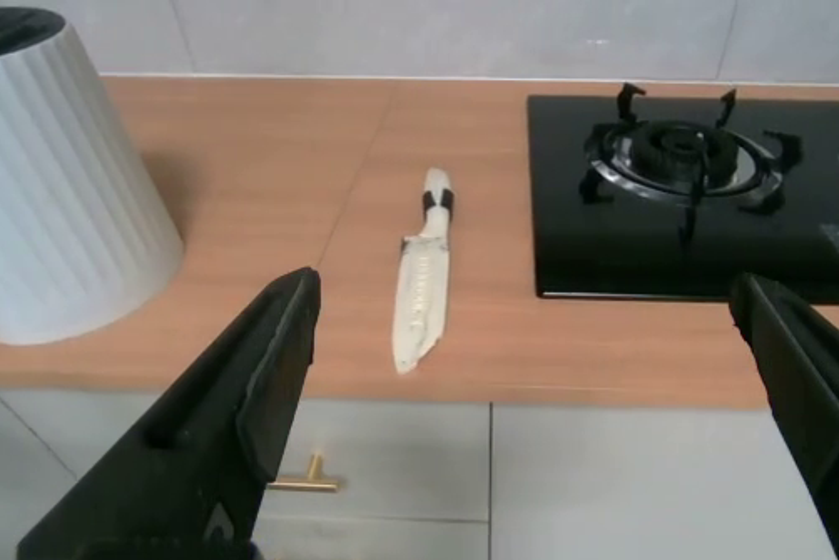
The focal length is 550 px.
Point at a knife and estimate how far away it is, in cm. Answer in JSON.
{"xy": [422, 276], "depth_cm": 44.2}
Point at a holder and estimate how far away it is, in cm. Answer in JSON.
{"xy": [49, 176], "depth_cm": 36.6}
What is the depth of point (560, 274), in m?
0.45
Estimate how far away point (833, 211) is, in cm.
53.3
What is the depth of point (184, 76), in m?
0.77
